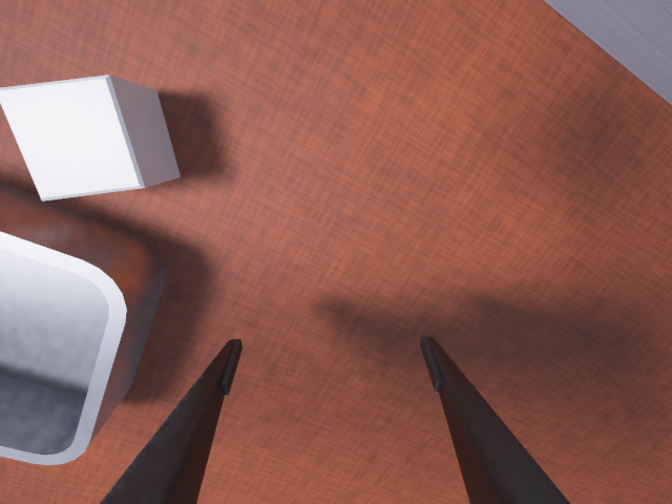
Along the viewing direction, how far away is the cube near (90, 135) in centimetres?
10.5 centimetres.
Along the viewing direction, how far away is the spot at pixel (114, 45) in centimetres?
12.7 centimetres.
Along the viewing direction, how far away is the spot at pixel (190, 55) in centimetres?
13.0 centimetres.
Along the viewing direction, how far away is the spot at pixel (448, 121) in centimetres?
14.5 centimetres.
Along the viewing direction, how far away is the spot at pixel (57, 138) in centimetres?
10.5 centimetres.
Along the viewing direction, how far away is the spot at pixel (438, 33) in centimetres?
13.4 centimetres.
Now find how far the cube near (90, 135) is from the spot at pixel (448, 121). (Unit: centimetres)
13.7 centimetres.
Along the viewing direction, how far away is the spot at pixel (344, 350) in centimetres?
18.1 centimetres.
